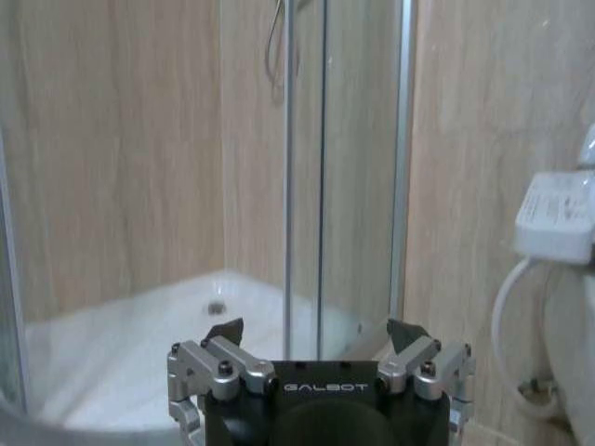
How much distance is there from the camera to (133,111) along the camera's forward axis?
1.02 m

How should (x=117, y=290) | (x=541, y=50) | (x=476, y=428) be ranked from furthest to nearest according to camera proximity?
1. (x=117, y=290)
2. (x=476, y=428)
3. (x=541, y=50)

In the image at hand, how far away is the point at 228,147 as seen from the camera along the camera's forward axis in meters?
1.27

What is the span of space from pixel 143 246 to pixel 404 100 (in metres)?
0.95

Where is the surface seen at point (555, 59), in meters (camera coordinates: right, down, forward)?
(0.573, -0.280, 0.671)

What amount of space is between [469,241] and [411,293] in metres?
0.20

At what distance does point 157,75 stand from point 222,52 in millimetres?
294

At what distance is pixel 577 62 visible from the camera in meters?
0.65

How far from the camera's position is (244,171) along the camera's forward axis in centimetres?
123.1

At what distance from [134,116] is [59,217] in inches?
13.15

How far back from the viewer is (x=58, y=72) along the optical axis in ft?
2.81

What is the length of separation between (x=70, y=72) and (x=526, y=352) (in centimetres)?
138.8

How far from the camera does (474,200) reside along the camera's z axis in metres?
0.79

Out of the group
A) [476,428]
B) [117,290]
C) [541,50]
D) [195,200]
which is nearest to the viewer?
[541,50]

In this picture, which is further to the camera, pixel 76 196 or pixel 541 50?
pixel 76 196

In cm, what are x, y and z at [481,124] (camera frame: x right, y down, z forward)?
(46.3, -19.5, 76.5)

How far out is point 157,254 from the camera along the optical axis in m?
1.11

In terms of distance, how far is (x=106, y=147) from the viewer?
3.158 ft

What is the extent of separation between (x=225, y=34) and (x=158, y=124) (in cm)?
40.5

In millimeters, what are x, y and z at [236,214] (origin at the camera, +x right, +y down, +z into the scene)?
(-273, -38, 1269)

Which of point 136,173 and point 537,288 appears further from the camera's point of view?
point 136,173

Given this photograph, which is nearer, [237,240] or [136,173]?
[136,173]

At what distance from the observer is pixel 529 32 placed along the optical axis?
69.3cm
